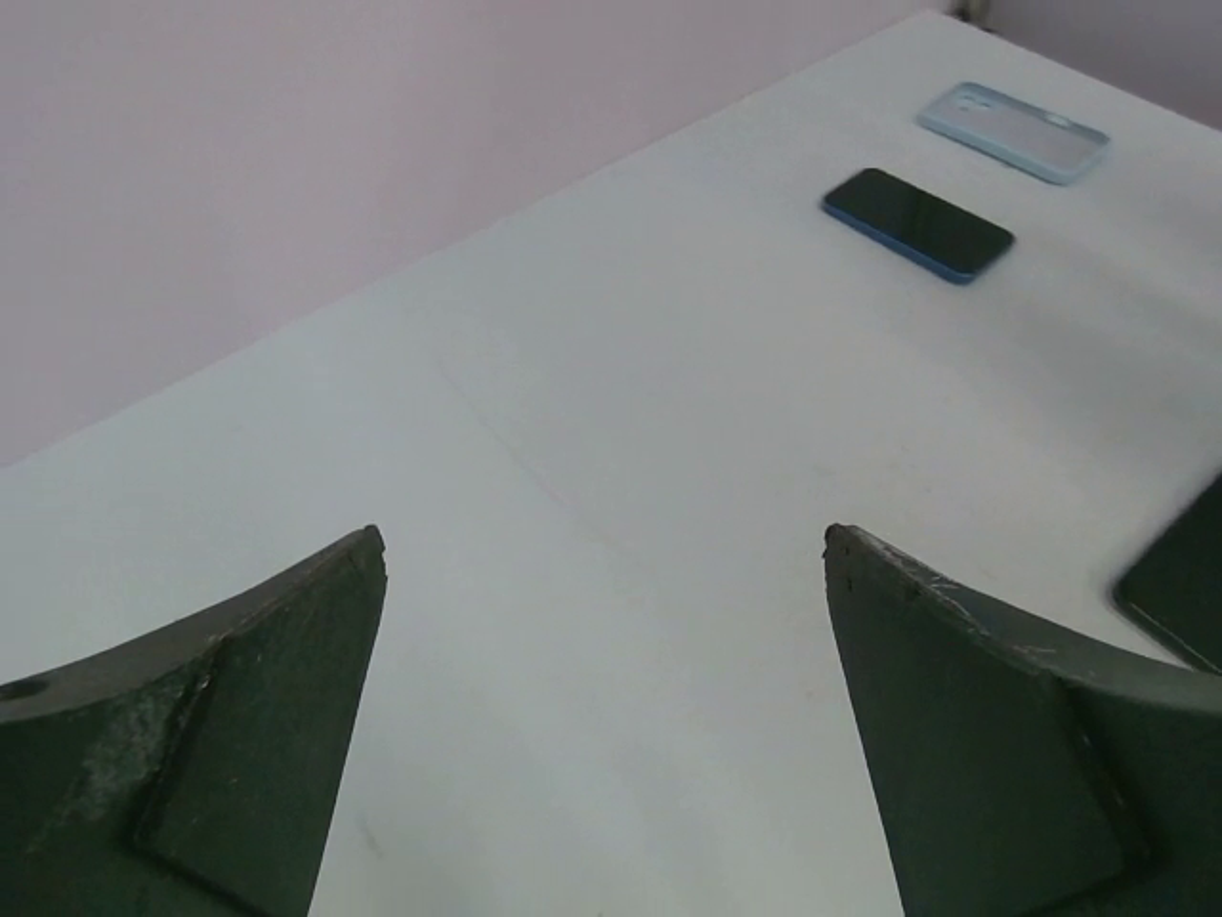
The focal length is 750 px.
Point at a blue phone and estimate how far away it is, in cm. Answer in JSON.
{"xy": [936, 234], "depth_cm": 59.8}
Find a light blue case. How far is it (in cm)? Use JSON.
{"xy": [1037, 142], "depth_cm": 66.8}
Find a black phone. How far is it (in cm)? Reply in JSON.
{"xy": [1169, 593], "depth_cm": 40.8}
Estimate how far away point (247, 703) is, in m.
0.094
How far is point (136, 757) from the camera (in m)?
0.073
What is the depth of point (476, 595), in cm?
45.3
